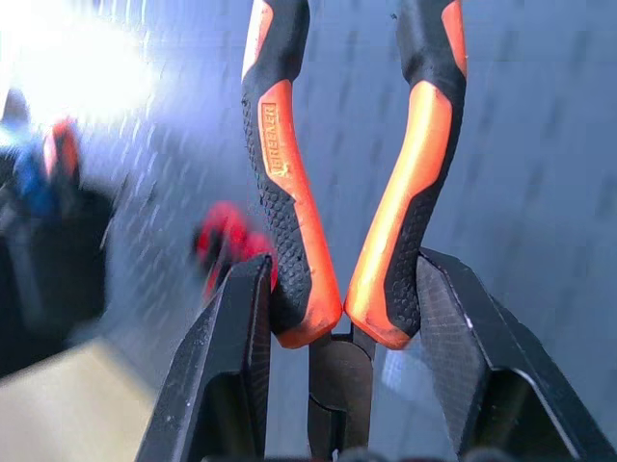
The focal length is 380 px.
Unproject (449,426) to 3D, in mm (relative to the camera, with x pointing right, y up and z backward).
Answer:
(28, -37, -72)

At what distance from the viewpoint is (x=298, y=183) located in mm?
85

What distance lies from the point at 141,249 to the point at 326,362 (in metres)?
0.31

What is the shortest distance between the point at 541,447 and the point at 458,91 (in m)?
0.07

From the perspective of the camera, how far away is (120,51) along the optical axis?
1.002 ft

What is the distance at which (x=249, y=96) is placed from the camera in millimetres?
86

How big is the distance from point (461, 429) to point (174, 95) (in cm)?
27.1

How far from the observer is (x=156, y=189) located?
0.31 metres

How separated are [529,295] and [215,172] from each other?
0.648 ft

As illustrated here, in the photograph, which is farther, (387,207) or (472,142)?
(472,142)

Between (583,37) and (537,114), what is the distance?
0.085 ft

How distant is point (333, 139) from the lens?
19.1 centimetres

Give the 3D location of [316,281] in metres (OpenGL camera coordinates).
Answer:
(0.003, -0.011, -0.083)

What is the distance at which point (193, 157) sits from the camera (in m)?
0.27

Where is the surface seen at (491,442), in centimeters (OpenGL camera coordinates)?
(3.2, -3.6, -6.5)

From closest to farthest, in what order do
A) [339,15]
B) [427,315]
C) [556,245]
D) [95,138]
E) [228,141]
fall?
[427,315]
[556,245]
[339,15]
[228,141]
[95,138]

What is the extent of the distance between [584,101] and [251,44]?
115 millimetres

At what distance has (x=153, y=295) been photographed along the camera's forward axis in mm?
362

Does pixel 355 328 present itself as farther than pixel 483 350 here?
Yes

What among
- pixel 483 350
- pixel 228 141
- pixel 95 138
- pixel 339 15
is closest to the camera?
pixel 483 350

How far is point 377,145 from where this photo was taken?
17.7 cm

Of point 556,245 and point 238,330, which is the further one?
point 556,245

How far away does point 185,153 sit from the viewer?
0.909 feet
